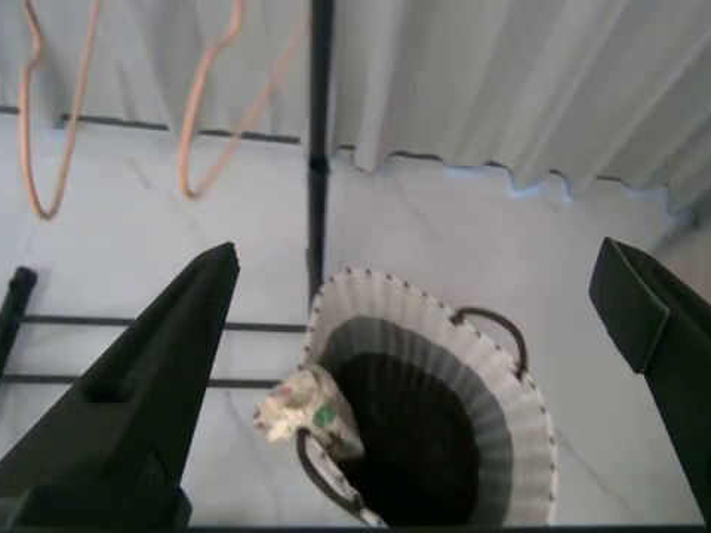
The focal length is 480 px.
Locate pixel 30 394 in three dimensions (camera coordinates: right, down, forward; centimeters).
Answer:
(-72.0, 28.4, 109.5)

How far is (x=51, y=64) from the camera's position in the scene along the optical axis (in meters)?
1.320

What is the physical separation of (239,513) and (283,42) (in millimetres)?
1109

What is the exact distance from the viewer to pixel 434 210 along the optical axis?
56.81 inches

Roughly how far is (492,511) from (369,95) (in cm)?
96.7

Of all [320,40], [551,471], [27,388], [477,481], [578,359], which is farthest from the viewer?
[578,359]

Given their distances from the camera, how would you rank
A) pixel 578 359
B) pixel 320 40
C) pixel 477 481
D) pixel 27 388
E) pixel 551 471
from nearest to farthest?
pixel 320 40 < pixel 551 471 < pixel 477 481 < pixel 27 388 < pixel 578 359

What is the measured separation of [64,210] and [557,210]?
1421 mm

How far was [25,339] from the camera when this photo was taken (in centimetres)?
115.1

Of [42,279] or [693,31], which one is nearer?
[693,31]

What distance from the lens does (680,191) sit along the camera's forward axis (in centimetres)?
149.4

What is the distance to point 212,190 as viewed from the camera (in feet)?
4.564

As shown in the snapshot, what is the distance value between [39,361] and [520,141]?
136.9cm

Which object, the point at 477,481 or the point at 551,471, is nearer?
the point at 551,471

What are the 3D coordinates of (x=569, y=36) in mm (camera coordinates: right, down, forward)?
(499, -538, 1095)

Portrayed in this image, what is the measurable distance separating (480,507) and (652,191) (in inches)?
49.05

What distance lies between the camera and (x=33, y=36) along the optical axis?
1212 mm

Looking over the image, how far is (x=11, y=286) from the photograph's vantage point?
117.2 cm

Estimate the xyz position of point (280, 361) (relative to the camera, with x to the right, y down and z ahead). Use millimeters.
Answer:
(-181, 233, 1183)

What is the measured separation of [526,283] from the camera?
1354mm

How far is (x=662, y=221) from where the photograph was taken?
59.94 inches

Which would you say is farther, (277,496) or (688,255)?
(688,255)

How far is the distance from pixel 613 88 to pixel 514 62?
265 millimetres
